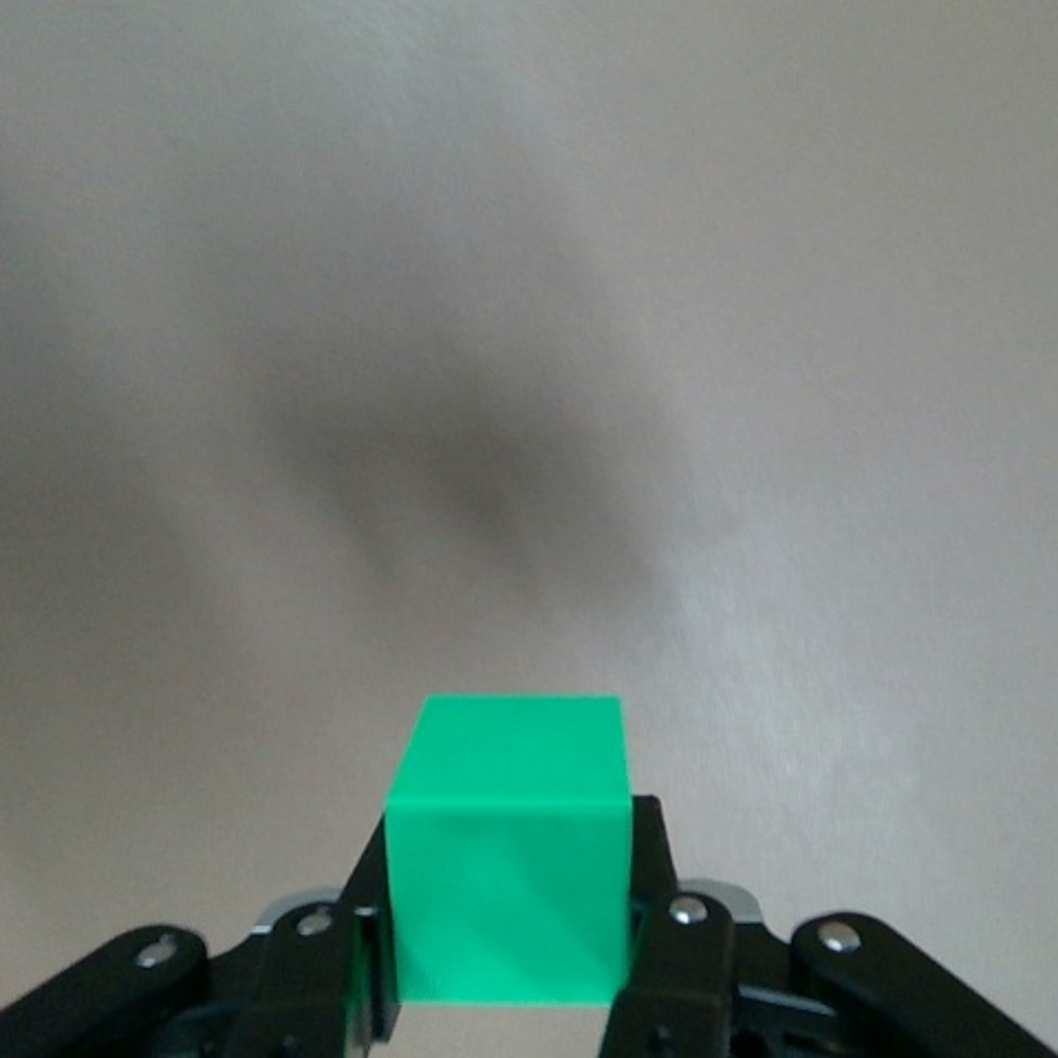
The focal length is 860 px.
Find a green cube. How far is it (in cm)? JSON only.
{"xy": [512, 792], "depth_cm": 12.0}
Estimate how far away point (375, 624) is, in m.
0.29
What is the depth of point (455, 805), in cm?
11.7
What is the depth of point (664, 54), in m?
0.28
